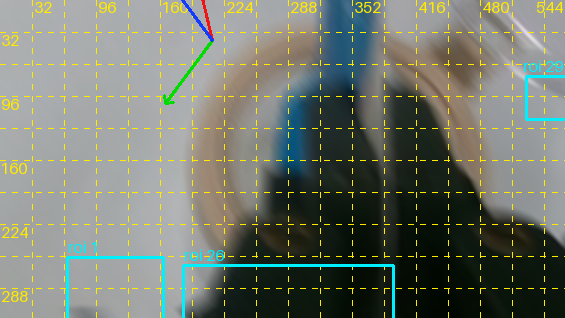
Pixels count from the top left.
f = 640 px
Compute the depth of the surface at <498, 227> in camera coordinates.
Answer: 78 millimetres
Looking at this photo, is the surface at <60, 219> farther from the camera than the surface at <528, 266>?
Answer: yes
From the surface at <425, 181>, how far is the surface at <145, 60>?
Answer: 197 millimetres
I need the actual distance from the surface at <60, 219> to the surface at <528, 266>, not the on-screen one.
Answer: 205 millimetres
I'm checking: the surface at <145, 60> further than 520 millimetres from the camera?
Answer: no
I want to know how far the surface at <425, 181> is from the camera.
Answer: 89 millimetres
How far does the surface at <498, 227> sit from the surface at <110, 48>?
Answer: 216 millimetres
